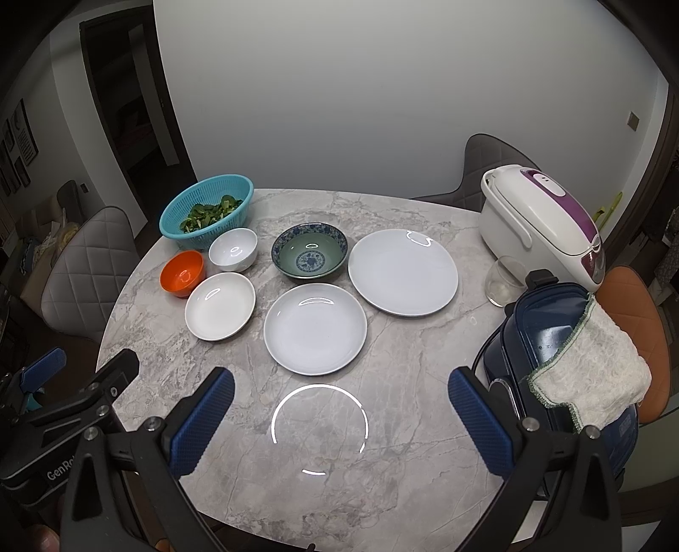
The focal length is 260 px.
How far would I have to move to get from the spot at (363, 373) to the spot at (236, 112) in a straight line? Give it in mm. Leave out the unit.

1206

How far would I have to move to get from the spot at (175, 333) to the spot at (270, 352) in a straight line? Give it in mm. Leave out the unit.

237

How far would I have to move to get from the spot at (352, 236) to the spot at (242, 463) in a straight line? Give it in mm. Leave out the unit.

496

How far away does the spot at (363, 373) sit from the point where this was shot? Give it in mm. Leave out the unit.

393

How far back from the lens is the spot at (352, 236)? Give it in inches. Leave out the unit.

22.4

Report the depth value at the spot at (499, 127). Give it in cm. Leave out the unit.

74.5

